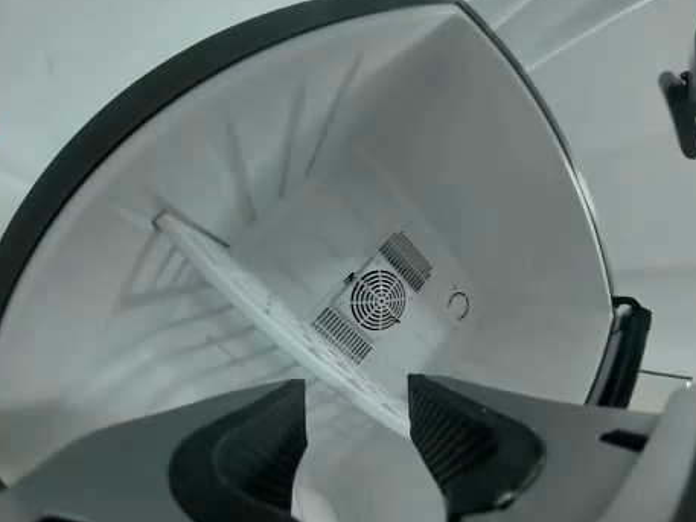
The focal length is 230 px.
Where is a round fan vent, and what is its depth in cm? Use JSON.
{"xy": [376, 302], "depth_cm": 30.5}
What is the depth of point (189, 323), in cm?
21.8
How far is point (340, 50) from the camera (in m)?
0.087
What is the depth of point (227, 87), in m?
0.063
